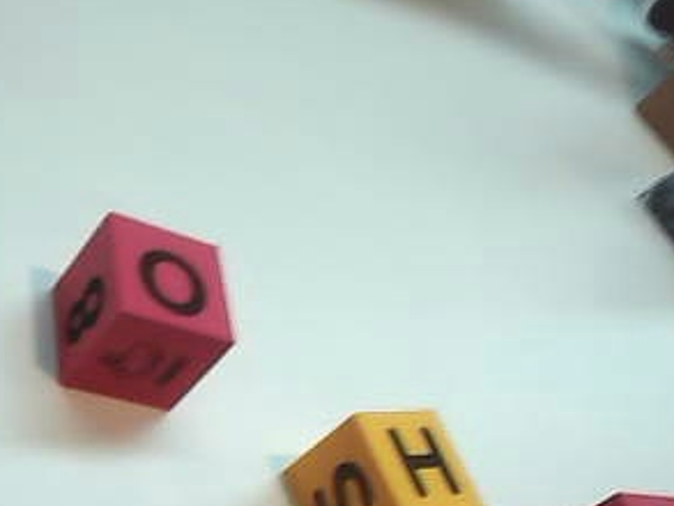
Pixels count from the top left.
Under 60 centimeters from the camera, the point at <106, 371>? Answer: yes
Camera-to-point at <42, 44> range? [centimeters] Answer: 52.9 centimeters
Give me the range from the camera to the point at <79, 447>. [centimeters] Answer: 37.6 centimeters
